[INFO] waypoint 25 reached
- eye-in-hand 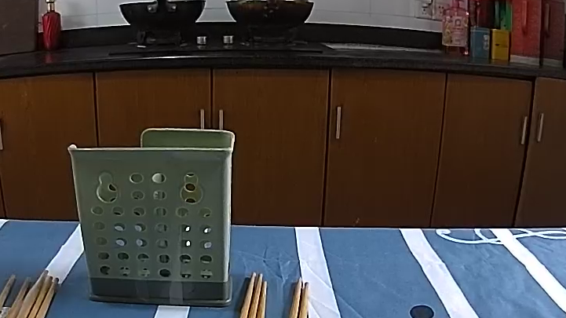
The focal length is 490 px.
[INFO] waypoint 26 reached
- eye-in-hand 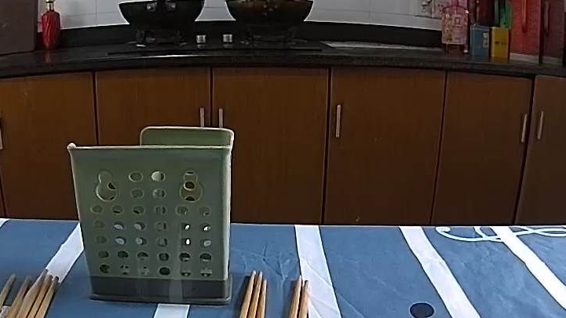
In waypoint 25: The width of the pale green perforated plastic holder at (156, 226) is 130 millimeters.
